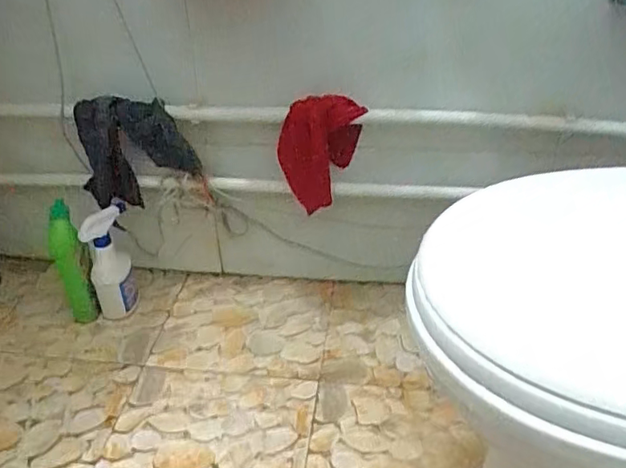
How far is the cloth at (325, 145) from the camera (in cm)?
98.3
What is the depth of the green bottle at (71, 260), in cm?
97.9
